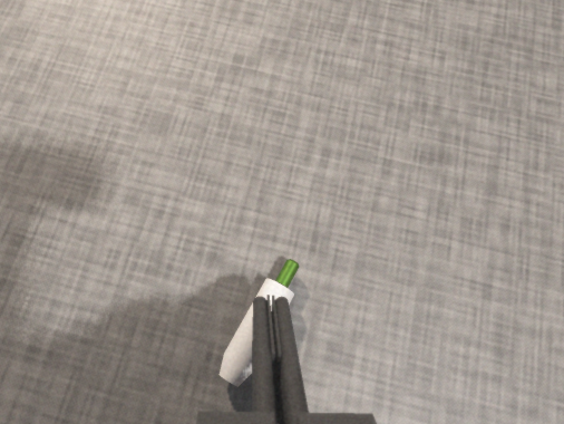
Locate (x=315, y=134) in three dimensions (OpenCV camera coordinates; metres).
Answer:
(0.015, -0.034, 0.181)

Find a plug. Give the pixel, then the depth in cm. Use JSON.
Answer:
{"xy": [242, 340], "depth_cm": 14.3}

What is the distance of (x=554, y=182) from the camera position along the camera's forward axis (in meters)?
0.185

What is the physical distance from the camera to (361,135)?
0.183 meters

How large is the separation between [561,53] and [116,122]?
0.212m

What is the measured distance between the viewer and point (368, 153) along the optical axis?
0.181 meters

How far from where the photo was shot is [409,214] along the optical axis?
17.5 cm

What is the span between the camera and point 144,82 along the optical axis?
0.181m

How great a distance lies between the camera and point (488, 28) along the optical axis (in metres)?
0.206

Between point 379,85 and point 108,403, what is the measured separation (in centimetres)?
17.4

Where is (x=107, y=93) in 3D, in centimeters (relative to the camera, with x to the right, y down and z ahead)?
(-7.9, -5.4, 17.8)

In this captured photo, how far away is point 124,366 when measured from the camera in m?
0.148

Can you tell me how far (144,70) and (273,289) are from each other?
116 millimetres

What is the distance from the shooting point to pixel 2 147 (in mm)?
166

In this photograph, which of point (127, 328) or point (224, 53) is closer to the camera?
point (127, 328)

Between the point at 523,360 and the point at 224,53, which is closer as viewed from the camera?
the point at 523,360

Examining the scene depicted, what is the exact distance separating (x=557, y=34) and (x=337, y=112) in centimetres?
11.9
